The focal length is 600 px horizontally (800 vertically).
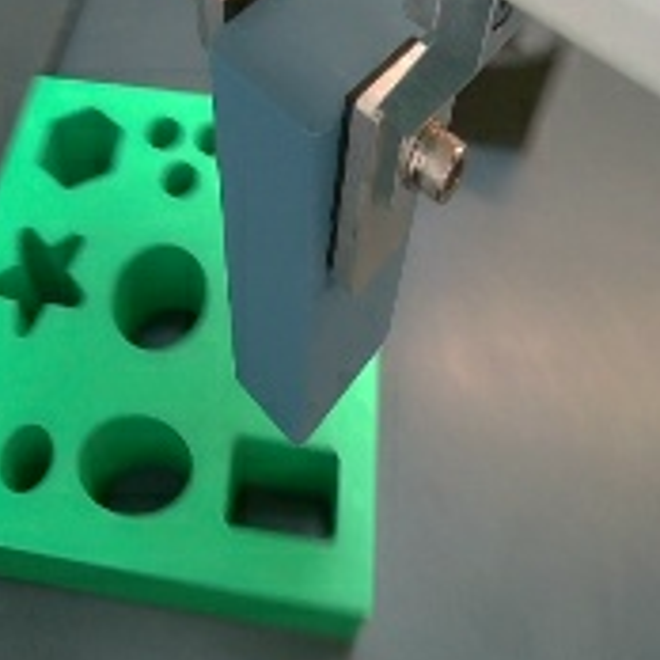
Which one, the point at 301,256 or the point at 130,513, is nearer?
the point at 301,256

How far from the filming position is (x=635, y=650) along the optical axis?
32.0 centimetres

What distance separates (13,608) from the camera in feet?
0.96

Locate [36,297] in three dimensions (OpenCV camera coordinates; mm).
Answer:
(-179, -15, 345)

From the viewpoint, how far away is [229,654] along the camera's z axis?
29.6cm

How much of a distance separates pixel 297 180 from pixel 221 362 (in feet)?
0.62

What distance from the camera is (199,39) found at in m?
0.48

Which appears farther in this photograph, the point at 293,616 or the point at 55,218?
the point at 55,218

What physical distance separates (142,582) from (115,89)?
0.786ft

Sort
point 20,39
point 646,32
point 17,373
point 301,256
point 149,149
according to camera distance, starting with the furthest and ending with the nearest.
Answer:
point 20,39 → point 149,149 → point 17,373 → point 301,256 → point 646,32

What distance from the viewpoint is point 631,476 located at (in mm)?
359

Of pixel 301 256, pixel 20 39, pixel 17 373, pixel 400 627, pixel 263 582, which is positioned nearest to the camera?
pixel 301 256

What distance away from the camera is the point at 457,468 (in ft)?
1.15

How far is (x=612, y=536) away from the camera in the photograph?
0.34m

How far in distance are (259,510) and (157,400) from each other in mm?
74

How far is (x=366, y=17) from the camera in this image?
0.13 metres

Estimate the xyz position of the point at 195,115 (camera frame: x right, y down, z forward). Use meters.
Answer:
(-0.086, -0.103, 0.372)

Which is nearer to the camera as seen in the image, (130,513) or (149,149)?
(130,513)

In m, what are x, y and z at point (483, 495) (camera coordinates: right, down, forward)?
(0.085, 0.069, 0.345)

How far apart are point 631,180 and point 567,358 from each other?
13.7 cm

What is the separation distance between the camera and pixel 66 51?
1.506ft

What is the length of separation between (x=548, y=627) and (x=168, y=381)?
0.711 feet

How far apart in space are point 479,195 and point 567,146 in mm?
82
